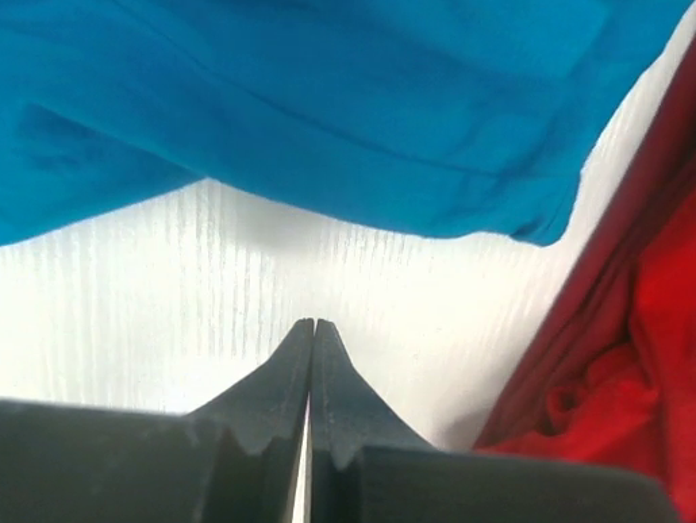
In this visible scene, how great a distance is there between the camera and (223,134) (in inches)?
6.33

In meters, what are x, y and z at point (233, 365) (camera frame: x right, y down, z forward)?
(-0.047, 0.043, 0.215)

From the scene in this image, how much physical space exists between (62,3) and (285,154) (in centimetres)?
7.4

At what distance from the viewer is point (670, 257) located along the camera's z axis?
7.53 inches

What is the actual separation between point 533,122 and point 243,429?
14.3 centimetres

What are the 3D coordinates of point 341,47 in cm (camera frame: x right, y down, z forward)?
(-0.2, -6.4, 15.9)

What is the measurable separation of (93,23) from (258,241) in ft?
0.284

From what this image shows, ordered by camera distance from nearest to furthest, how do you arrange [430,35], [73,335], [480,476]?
[480,476]
[430,35]
[73,335]

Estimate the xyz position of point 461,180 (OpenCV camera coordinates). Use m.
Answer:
(0.038, -0.027, 0.178)

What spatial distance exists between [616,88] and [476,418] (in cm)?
14.8

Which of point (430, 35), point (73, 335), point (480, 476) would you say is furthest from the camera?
point (73, 335)

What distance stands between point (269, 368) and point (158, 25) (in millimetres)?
104

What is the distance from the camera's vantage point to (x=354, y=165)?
0.561 feet

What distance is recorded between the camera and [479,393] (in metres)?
0.239

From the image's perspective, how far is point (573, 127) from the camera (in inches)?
7.09

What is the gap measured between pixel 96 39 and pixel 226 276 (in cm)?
9.0

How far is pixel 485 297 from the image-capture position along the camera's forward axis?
0.219m

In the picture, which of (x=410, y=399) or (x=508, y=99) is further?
(x=410, y=399)

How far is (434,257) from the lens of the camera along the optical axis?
21.0 cm

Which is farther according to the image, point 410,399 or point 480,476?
point 410,399

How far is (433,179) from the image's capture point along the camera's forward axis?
0.578ft

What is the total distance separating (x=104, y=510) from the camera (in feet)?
0.098

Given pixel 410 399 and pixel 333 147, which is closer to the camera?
pixel 333 147
